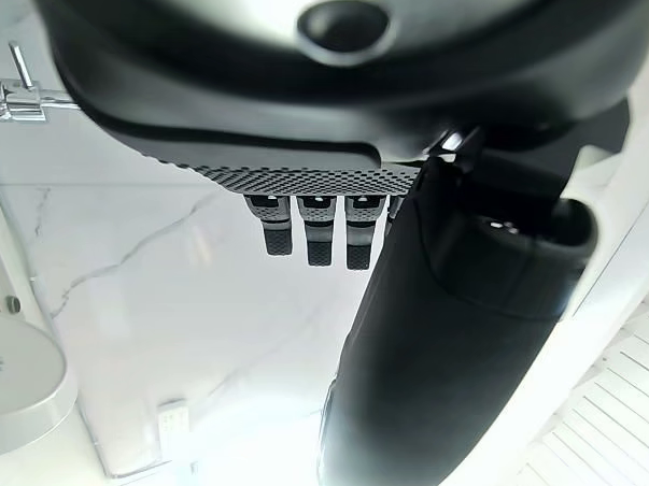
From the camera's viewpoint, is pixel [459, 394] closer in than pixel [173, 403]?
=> Yes.
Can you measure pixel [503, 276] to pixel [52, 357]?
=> Approximately 0.446m.
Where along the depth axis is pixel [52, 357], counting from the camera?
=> Close to 0.350m.
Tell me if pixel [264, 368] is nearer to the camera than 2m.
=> Yes.
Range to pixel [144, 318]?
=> Close to 0.683m.
